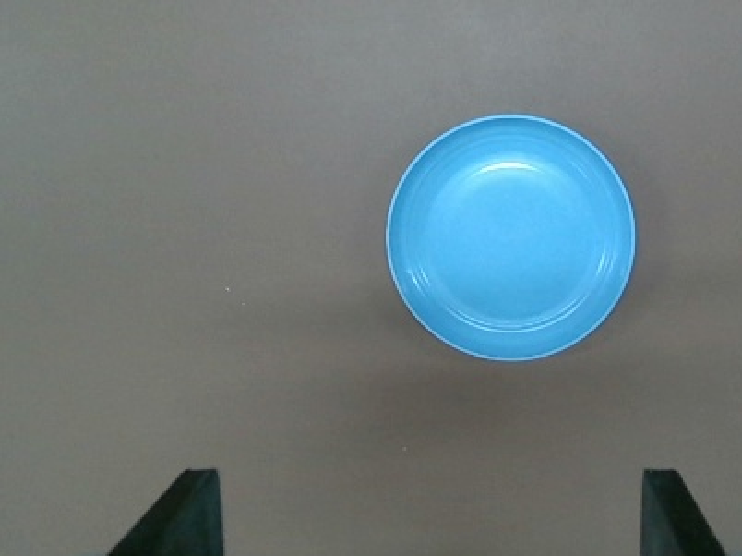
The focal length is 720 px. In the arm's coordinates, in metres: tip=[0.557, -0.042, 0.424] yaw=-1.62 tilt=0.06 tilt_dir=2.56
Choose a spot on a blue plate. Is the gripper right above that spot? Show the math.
Blue plate: pixel (512, 237)
Spot straight below the gripper: (481, 219)
Error right in the image ≈ 0.025 m
Error up in the image ≈ -0.015 m
Image right, in the arm's axes = (cos(yaw), sin(yaw)) = (cos(-1.62), sin(-1.62)) = (-0.049, -0.999)
Image up, in the arm's axes = (-sin(yaw), cos(yaw)) = (0.999, -0.049)
Move = error right × image right + error up × image up = 0.025 × (-0.049, -0.999) + (-0.015) × (0.999, -0.049) = (-0.016, -0.024) m
Goal = tip + move = (0.557, -0.042) + (-0.016, -0.024) = (0.541, -0.066) m
Length of the move = √((-0.016)² + (-0.024)²) = 0.029 m
Lined up (within 0.02 m)? 0.029 ≥ 0.02, so no
